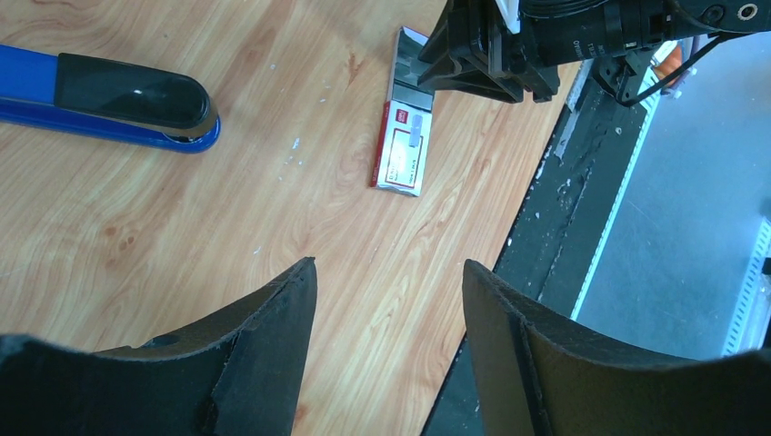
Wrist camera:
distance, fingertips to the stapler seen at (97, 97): 0.157m.
